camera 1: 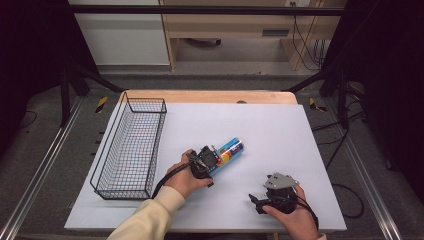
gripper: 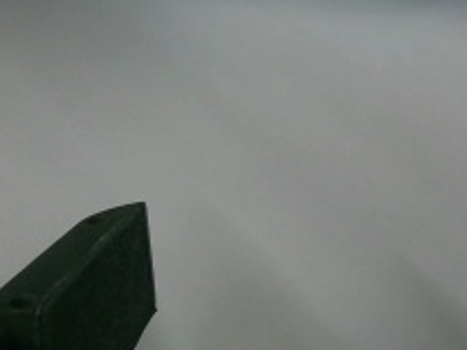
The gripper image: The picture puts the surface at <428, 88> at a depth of 6.3 in.
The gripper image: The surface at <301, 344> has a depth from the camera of 4.6 in.
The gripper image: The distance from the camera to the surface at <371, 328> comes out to 4.6 in.
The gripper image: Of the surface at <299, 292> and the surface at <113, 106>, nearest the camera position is the surface at <299, 292>.
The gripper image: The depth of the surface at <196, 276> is 5.0 in.
